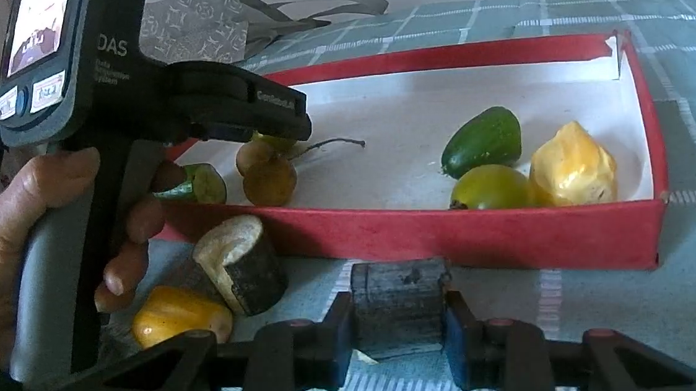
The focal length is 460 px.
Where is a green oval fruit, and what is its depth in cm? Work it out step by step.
Location: (491, 137)
Edges: (444, 150), (520, 131)
Span in the image = sqrt((520 - 444)^2 + (150 - 131)^2) = 78 px
True span: about 4.0 cm
Depth = focal length * true span / span in the image = 460 * 4.0 / 78 = 23.6 cm
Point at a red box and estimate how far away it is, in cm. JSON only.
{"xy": [557, 70], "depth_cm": 30.7}
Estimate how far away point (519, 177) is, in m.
0.186
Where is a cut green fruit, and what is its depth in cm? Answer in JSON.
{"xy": [202, 184], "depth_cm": 26.5}
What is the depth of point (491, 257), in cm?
18.1
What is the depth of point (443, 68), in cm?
34.0
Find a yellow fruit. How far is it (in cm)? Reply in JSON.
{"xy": [571, 170], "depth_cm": 18.5}
